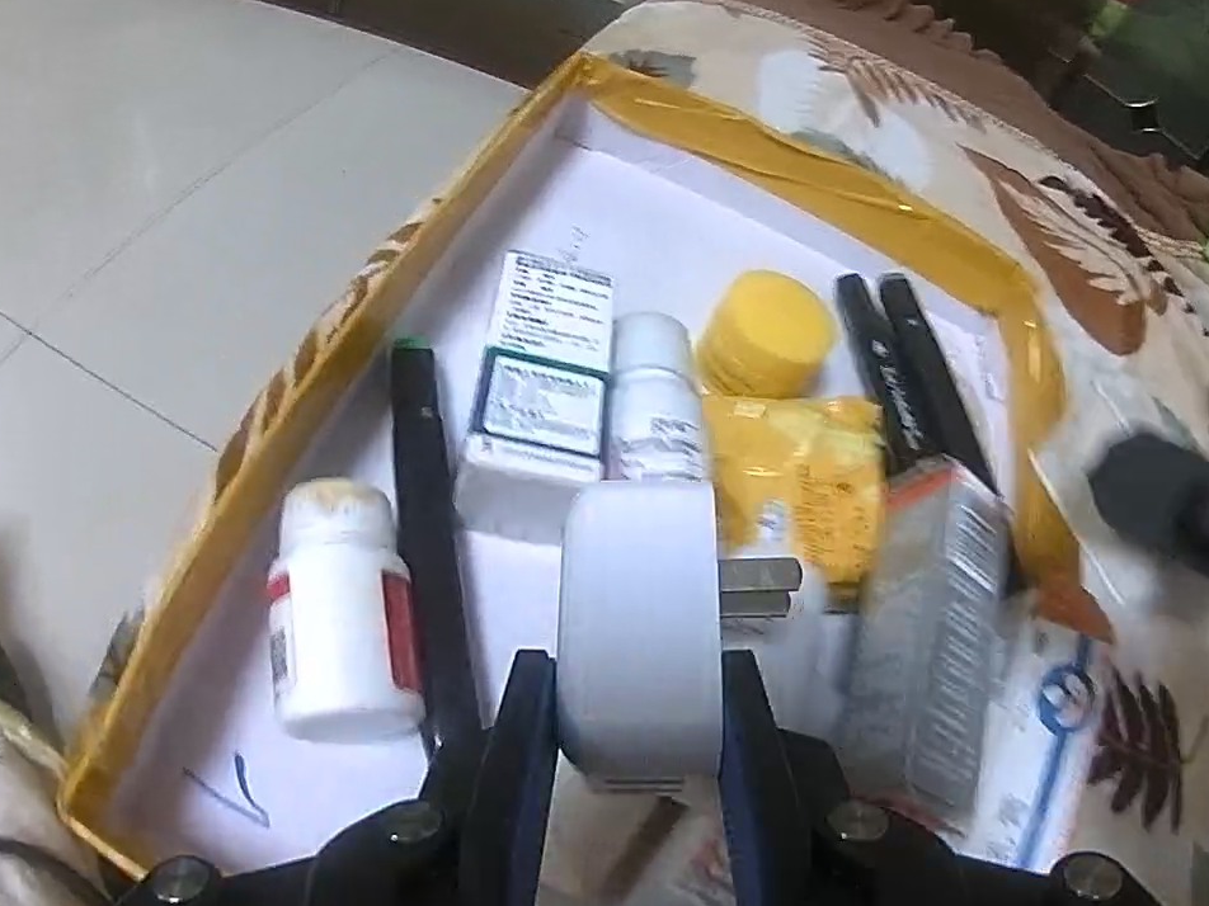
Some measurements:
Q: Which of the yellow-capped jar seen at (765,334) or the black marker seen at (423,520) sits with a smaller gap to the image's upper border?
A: the yellow-capped jar
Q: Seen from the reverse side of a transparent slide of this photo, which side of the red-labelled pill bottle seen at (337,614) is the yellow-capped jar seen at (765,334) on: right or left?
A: left
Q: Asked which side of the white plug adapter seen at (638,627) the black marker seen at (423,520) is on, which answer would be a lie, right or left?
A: right
